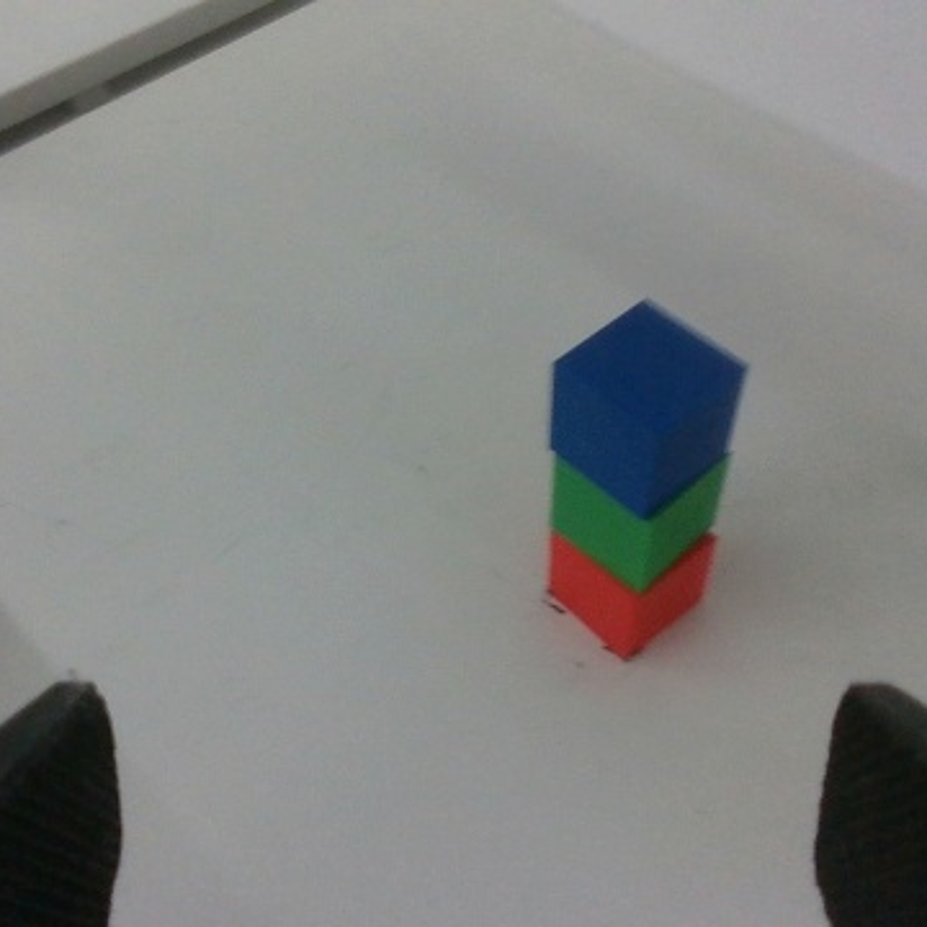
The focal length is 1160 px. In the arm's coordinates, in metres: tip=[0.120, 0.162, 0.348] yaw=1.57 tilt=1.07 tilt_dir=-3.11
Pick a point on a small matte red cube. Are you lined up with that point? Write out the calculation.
Small matte red cube: at (627, 616)
Where the gripper would land, going straight down: below the picture
Offset right in the picture ≈ 0.071 m
Offset up in the picture ≈ 0.218 m
Picture right, in the arm's axes = (cos(yaw), sin(yaw)) = (cos(1.57), sin(1.57)) = (0.001, 1.000)
Picture up, in the arm's axes = (-sin(yaw), cos(yaw)) = (-1.000, 0.001)
Move = offset right × picture right + offset up × picture up = 0.071 × (0.001, 1.000) + 0.218 × (-1.000, 0.001) = (-0.218, 0.071) m
Target = tip + move = (0.120, 0.162) + (-0.218, 0.071) = (-0.098, 0.233) m
Length of the move = √((-0.218)² + 0.071²) = 0.229 m
Lined up (within 0.02 m)? 0.229 ≥ 0.02, so no
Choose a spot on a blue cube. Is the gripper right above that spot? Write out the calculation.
Blue cube: at (645, 397)
Where the gripper would land, going straight down: below the picture
Offset right in the picture ≈ 0.066 m
Offset up in the picture ≈ 0.228 m
Picture right, in the arm's axes = (cos(yaw), sin(yaw)) = (cos(1.57), sin(1.57)) = (0.001, 1.000)
Picture up, in the arm's axes = (-sin(yaw), cos(yaw)) = (-1.000, 0.001)
Move = offset right × picture right + offset up × picture up = 0.066 × (0.001, 1.000) + 0.228 × (-1.000, 0.001) = (-0.228, 0.066) m
Target = tip + move = (0.120, 0.162) + (-0.228, 0.066) = (-0.108, 0.228) m
Length of the move = √((-0.228)² + 0.066²) = 0.237 m
Lined up (within 0.02 m)? 0.237 ≥ 0.02, so no
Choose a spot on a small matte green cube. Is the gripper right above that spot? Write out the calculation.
Small matte green cube: at (632, 542)
Where the gripper would land, going straight down: below the picture
Offset right in the picture ≈ 0.068 m
Offset up in the picture ≈ 0.218 m
Picture right, in the arm's axes = (cos(yaw), sin(yaw)) = (cos(1.57), sin(1.57)) = (0.001, 1.000)
Picture up, in the arm's axes = (-sin(yaw), cos(yaw)) = (-1.000, 0.001)
Move = offset right × picture right + offset up × picture up = 0.068 × (0.001, 1.000) + 0.218 × (-1.000, 0.001) = (-0.218, 0.068) m
Target = tip + move = (0.120, 0.162) + (-0.218, 0.068) = (-0.098, 0.230) m
Length of the move = √((-0.218)² + 0.068²) = 0.228 m
Lined up (within 0.02 m)? 0.228 ≥ 0.02, so no
